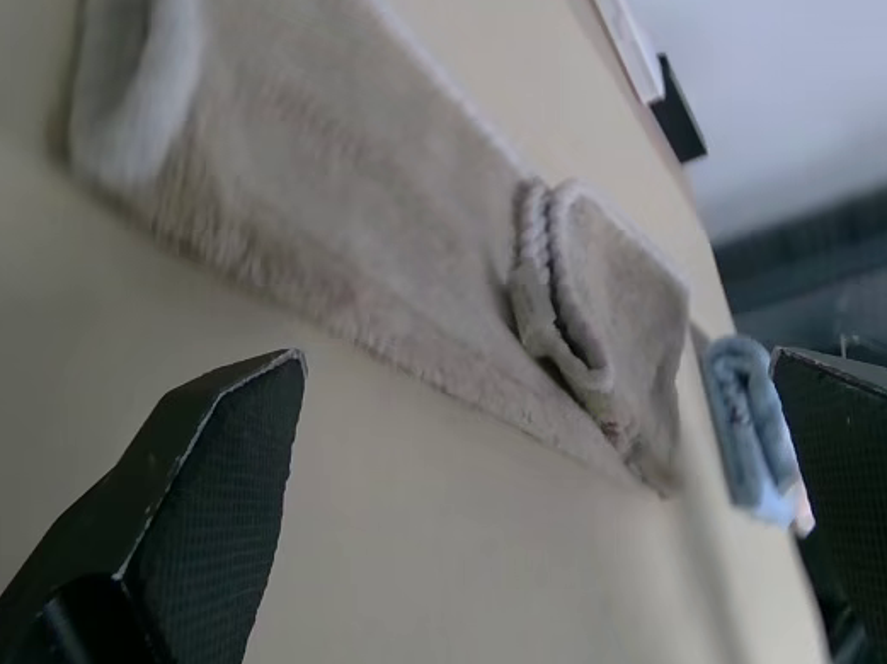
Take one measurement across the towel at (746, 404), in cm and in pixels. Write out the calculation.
True span ≈ 15.5 cm
Edge pixels: (731, 337), (774, 521)
Span in the image = √((774 - 731)² + (521 - 337)²) = 189 px
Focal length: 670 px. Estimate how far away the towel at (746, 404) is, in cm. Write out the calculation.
Distance from the camera = focal length · true span / span in the image = 670 · 15.5 / 189 = 54.9 cm
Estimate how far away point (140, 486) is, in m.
0.062
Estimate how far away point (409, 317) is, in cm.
17.3
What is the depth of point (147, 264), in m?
0.109
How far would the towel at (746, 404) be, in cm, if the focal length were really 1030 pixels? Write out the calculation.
Distance from the camera = focal length · true span / span in the image = 1030 · 15.5 / 189 = 84.5 cm
